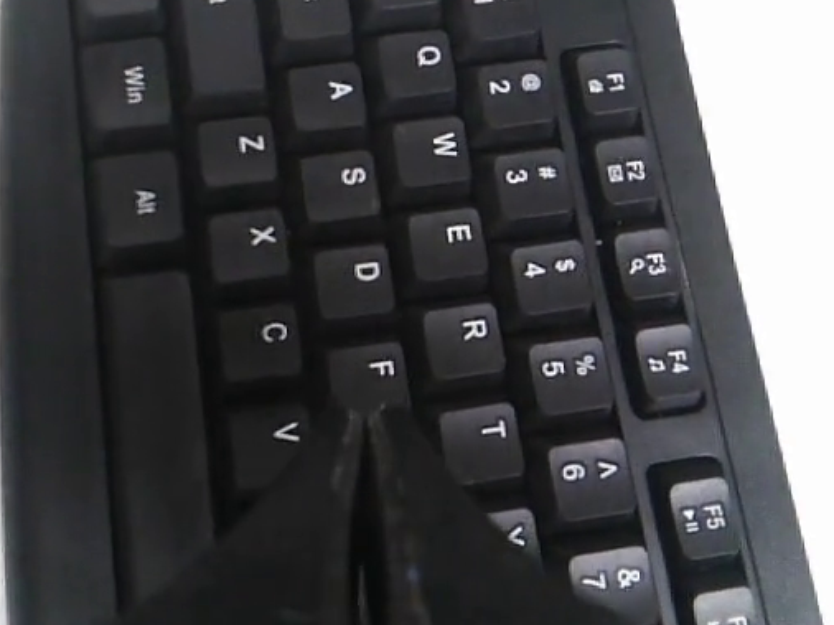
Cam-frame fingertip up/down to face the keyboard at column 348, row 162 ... up
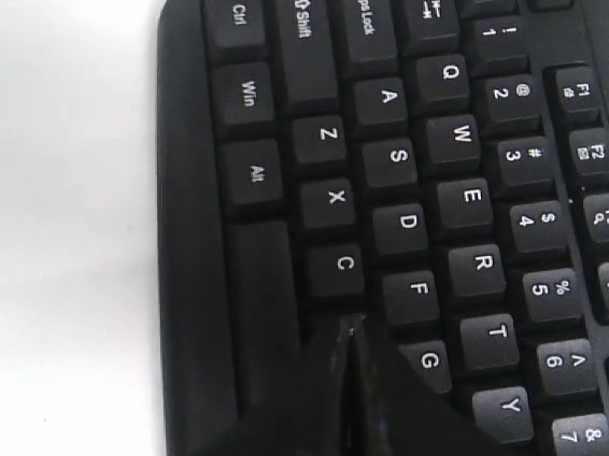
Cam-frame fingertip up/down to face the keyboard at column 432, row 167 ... up
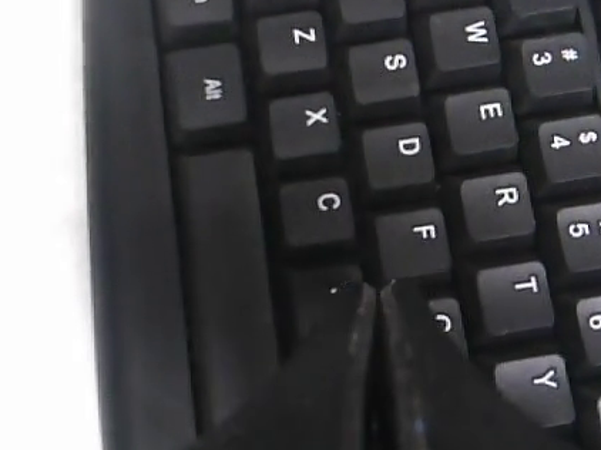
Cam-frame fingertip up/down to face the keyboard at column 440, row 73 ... up
